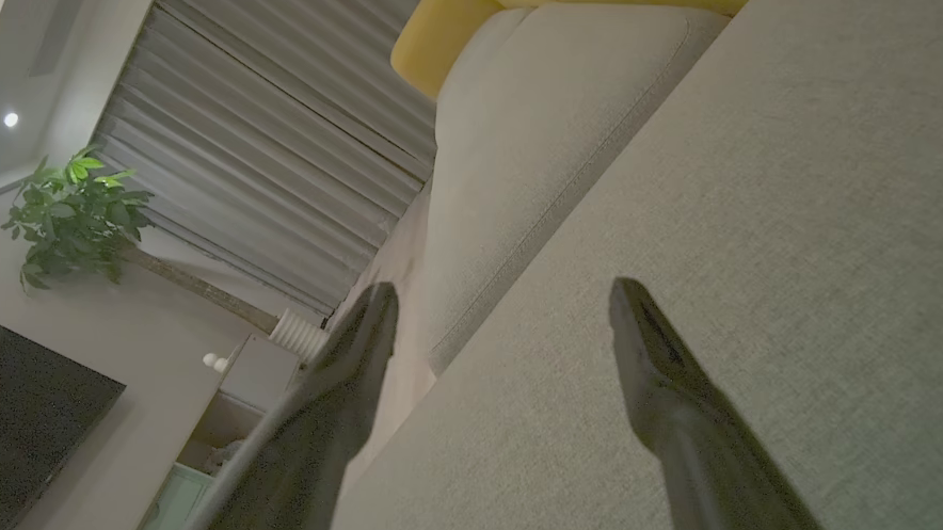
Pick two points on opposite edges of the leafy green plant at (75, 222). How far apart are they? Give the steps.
Physical size ≈ 80.1 cm
Endpoints: (39, 288), (107, 165)
Size in the image = √((107 − 39)² + (288 − 165)²) = 141 px
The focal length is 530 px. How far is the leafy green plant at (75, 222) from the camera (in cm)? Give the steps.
Distance = focal length × physical size / size in the image = 530 × 80.1 / 141 = 301.1 cm
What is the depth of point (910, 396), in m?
0.148
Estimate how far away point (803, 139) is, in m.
0.237
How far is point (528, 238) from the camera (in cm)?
61.5
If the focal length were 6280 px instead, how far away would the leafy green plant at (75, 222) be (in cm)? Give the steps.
Distance = focal length × physical size / size in the image = 6280 × 80.1 / 141 = 3567.6 cm
